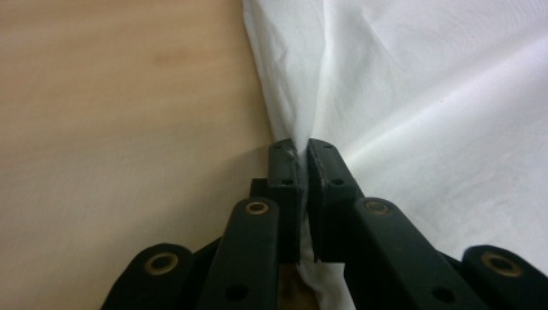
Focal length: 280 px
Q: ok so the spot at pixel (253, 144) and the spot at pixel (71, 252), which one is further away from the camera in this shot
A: the spot at pixel (253, 144)
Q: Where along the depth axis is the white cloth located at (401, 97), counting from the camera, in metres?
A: about 0.133 m
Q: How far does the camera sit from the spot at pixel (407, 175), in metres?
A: about 0.117 m
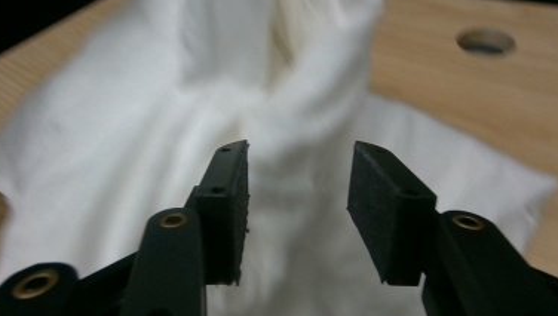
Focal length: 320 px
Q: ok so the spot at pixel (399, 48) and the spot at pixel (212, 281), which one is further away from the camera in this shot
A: the spot at pixel (399, 48)
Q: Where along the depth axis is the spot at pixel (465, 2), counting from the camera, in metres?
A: about 0.362 m
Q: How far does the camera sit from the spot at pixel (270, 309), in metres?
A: about 0.172 m
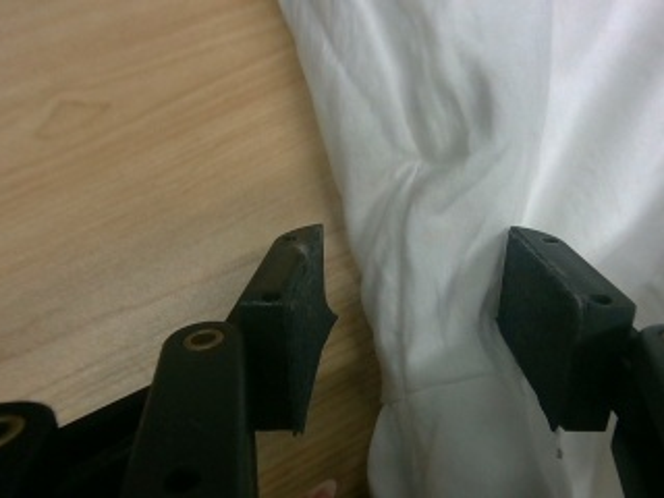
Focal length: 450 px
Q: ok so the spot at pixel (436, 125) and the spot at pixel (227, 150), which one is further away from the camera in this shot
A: the spot at pixel (227, 150)
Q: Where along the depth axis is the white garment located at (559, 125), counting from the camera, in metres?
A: about 0.119 m
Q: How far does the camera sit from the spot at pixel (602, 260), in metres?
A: about 0.106 m
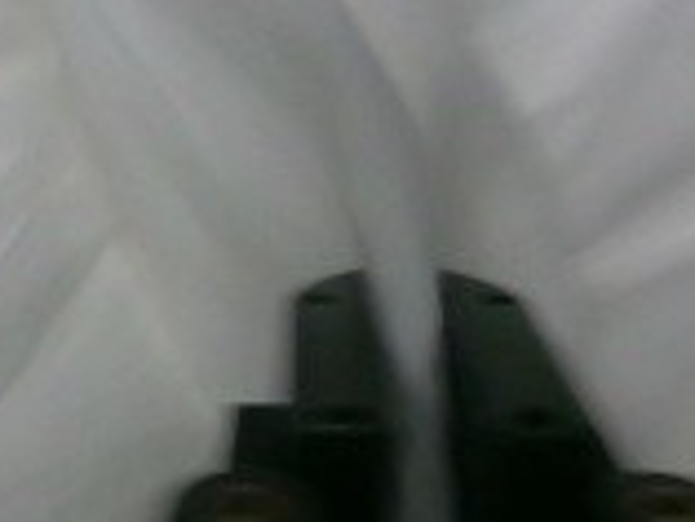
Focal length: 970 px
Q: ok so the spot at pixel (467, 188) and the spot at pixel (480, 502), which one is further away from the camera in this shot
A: the spot at pixel (467, 188)
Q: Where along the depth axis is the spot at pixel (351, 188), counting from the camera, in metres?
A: about 0.128 m
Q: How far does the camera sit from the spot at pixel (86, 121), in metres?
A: about 0.145 m
